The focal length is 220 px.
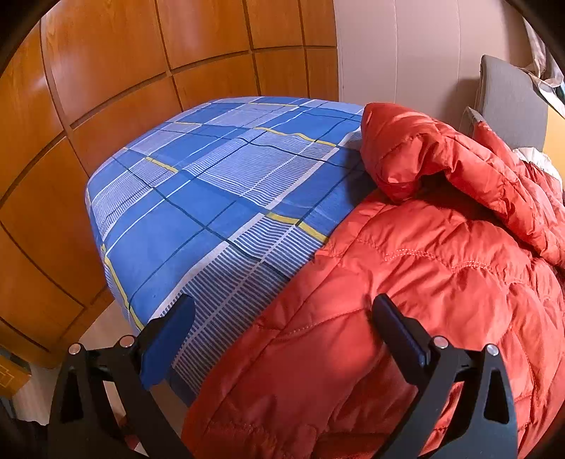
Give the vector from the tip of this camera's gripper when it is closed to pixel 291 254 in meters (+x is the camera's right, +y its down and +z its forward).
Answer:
(0.008, -0.021, 0.025)

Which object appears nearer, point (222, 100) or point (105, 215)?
point (105, 215)

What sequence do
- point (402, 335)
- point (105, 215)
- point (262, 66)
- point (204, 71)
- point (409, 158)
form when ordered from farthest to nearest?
1. point (262, 66)
2. point (204, 71)
3. point (105, 215)
4. point (409, 158)
5. point (402, 335)

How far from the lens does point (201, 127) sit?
0.387 metres

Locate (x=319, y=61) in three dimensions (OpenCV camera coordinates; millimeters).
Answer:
(207, -952, 892)

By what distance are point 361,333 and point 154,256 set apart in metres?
0.175

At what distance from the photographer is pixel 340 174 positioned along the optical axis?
0.217m

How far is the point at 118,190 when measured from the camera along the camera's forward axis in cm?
27.3

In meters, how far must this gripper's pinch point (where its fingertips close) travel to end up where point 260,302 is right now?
0.015

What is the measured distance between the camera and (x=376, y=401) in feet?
0.213

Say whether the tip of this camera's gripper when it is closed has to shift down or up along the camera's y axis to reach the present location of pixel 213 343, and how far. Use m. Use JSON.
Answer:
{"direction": "down", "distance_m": 0.031}

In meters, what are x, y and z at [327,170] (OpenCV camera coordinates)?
(0.050, -0.070, 0.225)

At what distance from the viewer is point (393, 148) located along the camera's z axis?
0.436 ft

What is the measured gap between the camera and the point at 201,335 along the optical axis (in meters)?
0.121

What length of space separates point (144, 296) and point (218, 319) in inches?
2.89

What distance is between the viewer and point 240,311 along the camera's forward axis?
12.9 centimetres

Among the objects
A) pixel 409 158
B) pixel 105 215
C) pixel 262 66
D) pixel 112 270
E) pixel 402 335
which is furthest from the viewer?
pixel 262 66

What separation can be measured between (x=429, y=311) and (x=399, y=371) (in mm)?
35

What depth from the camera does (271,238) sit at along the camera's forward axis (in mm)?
168

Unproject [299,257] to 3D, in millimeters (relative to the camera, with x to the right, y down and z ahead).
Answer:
(13, 15, 153)

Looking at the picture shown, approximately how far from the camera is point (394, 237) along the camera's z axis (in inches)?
5.04

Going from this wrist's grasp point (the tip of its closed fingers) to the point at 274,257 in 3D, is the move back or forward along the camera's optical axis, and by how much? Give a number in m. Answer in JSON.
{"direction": "forward", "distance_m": 0.025}

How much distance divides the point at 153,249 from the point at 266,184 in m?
0.130

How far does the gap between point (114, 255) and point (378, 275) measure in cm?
24.1

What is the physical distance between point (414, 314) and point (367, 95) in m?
1.435

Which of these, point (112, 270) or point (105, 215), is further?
point (105, 215)

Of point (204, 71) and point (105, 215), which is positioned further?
point (204, 71)
